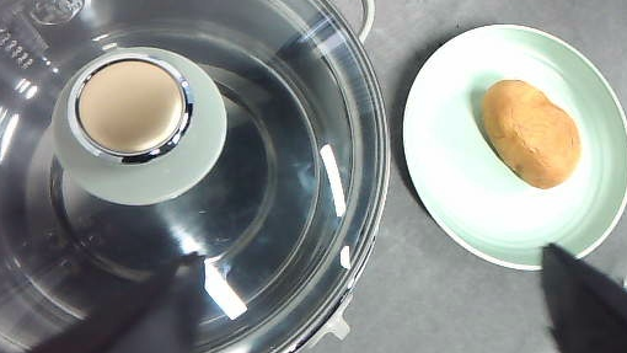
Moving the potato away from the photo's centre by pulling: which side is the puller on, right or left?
right
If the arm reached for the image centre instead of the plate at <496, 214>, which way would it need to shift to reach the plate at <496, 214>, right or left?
right
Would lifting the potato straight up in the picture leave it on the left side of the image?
no
